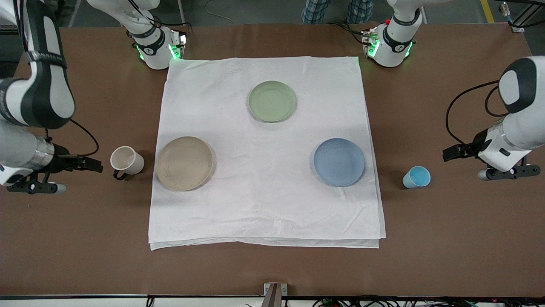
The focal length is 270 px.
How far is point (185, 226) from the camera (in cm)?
103.2
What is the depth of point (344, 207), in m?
1.048
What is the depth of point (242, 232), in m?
1.008
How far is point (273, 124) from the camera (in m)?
1.177
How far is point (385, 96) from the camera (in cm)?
121.8
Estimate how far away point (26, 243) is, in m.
1.030
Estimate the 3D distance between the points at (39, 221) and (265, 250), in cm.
87.8
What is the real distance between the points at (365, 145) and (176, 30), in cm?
104.4
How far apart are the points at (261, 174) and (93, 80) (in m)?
0.912
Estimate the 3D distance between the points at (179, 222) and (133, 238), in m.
0.182
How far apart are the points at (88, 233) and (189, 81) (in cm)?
74.0
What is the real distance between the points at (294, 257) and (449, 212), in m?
0.615
